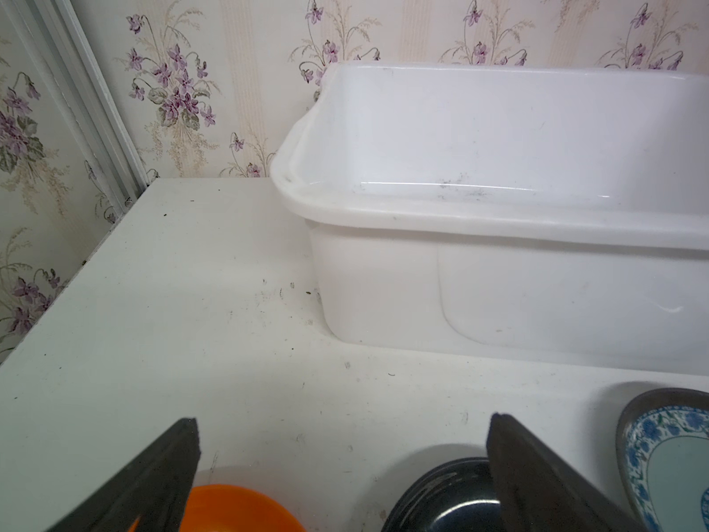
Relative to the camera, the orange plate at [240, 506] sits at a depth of 0.161 m.
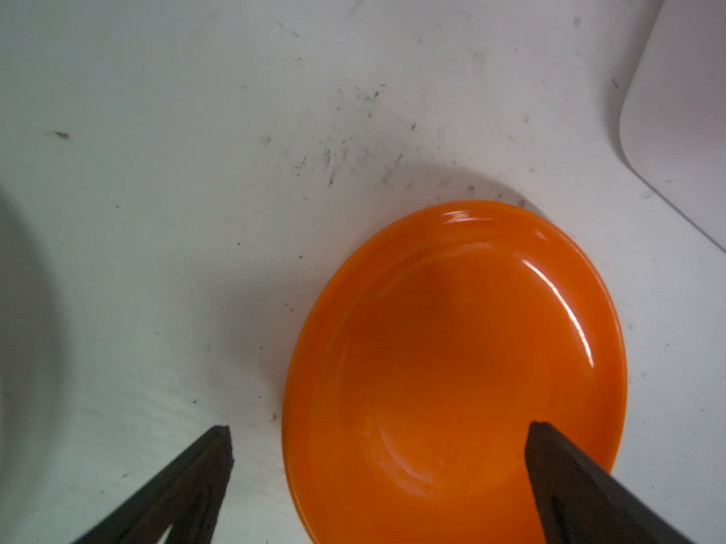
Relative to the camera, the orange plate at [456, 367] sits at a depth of 0.131 m.
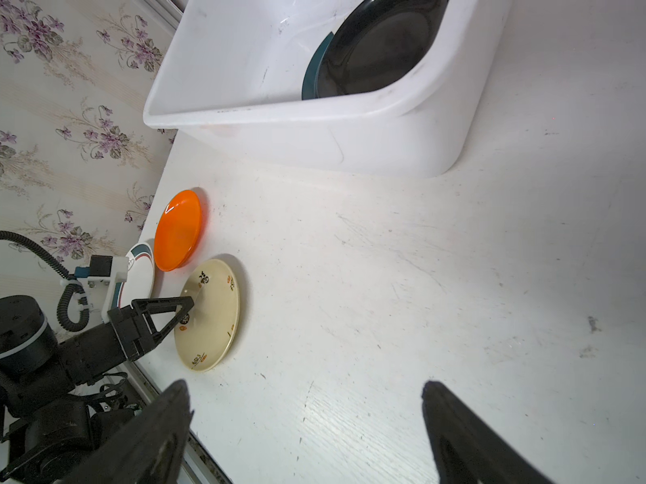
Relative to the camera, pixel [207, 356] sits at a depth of 0.382 m.
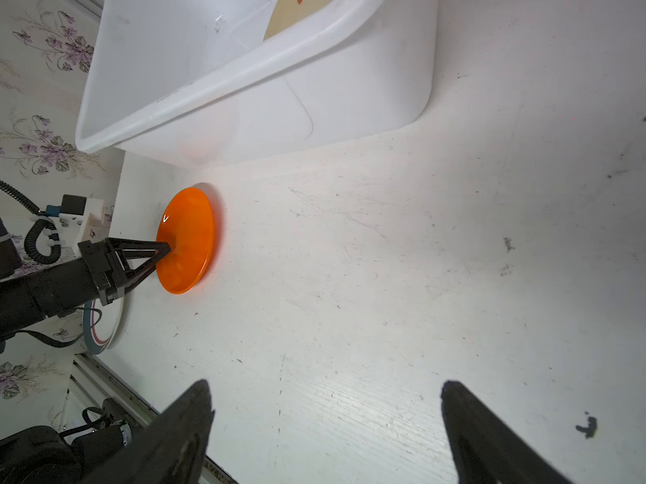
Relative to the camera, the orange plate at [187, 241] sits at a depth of 0.427 m.
